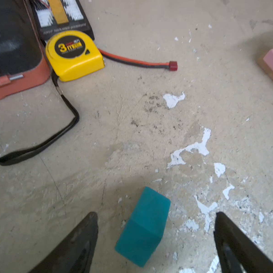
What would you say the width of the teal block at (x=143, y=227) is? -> 2.9 cm.
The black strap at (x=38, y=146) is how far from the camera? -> 16.0 cm.
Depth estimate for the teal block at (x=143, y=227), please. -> 12.0 cm.
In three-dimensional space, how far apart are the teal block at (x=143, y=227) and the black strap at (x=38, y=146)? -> 13.2 cm.
